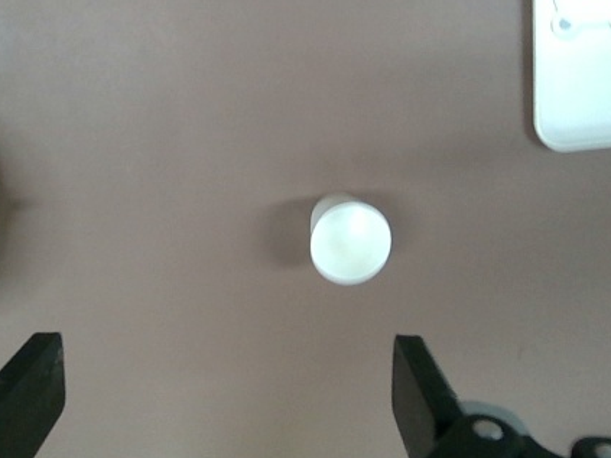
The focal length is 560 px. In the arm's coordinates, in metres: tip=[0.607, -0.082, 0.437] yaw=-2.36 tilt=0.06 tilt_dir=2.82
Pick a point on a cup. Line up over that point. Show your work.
Cup: pixel (350, 233)
Spot straight below the gripper: (242, 153)
Gap right in the image: about 0.104 m
Gap up in the image: about -0.072 m
Image right, in the arm's axes = (cos(yaw), sin(yaw)) = (cos(-2.36), sin(-2.36)) = (-0.710, -0.704)
Image up, in the arm's axes = (-sin(yaw), cos(yaw)) = (0.704, -0.710)
Move = gap right * image right + gap up * image up = 0.104 * (-0.710, -0.704) + (-0.072) * (0.704, -0.710) = (-0.125, -0.022) m
New position = tip + move = (0.607, -0.082) + (-0.125, -0.022) = (0.482, -0.104) m
Length of the move = sqrt((-0.125)^2 + (-0.022)^2) = 0.127 m
Lined up to begin with (within 0.02 m)? 0.127 >= 0.02, so no
